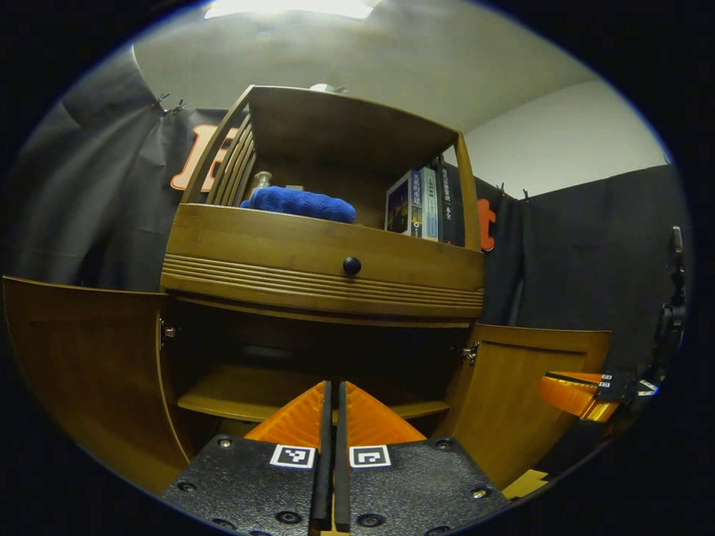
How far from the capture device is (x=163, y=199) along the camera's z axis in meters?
0.574

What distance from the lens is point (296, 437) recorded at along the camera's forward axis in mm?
70

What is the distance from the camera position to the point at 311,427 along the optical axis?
0.078 meters

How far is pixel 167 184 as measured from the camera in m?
0.581

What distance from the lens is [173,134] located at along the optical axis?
565 millimetres

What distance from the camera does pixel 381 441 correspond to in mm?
70

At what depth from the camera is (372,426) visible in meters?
0.081
